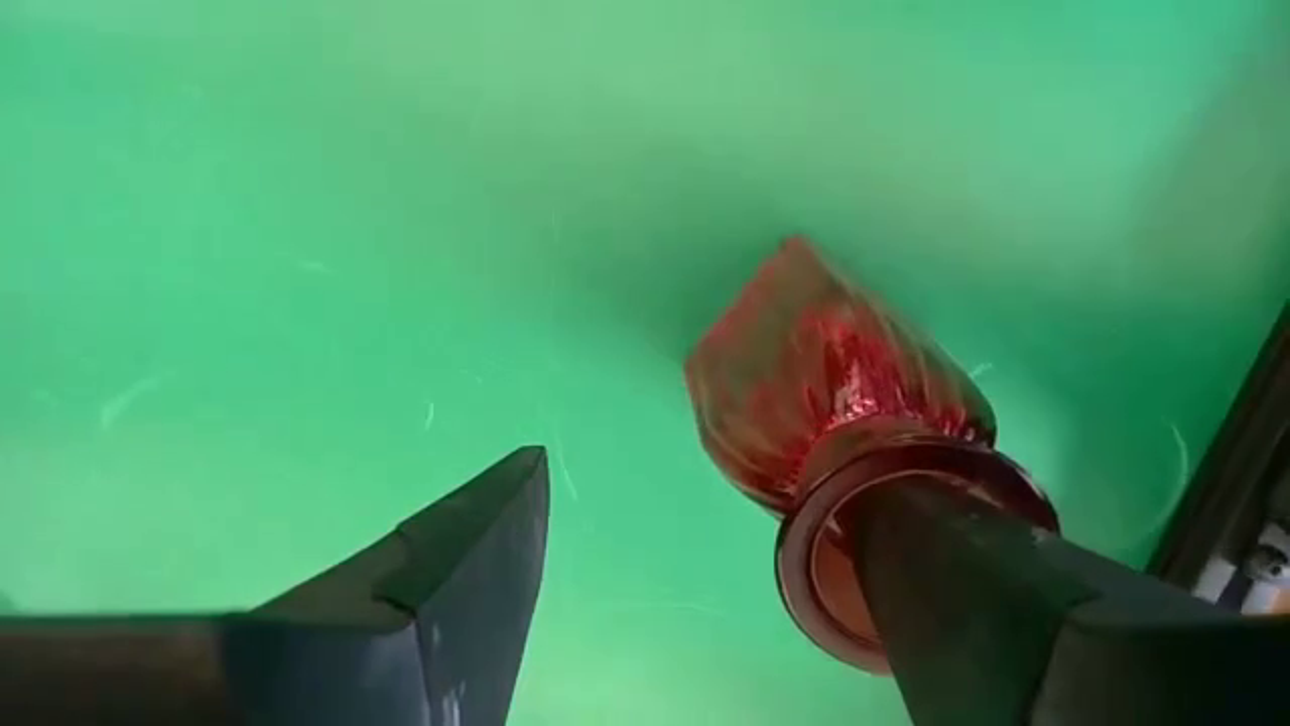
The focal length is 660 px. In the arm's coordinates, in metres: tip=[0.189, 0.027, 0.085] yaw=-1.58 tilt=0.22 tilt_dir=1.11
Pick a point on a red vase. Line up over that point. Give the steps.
Red vase: pixel (839, 406)
Going straight down, the gripper lands at: (718, 420)
Offset right in the image ≈ 0.022 m
Offset up in the image ≈ 0.008 m
Image right, in the arm's axes = (cos(yaw), sin(yaw)) = (cos(-1.58), sin(-1.58)) = (-0.009, -1.000)
Image up, in the arm's axes = (-sin(yaw), cos(yaw)) = (1.000, -0.009)
Move = offset right * image right + offset up * image up = 0.022 * (-0.009, -1.000) + 0.008 * (1.000, -0.009) = (0.008, -0.022) m
Target = tip + move = (0.189, 0.027) + (0.008, -0.022) = (0.197, 0.005) m
Length of the move = sqrt(0.008^2 + (-0.022)^2) = 0.023 m
Already lined up (within 0.02 m)? 0.023 >= 0.02, so no
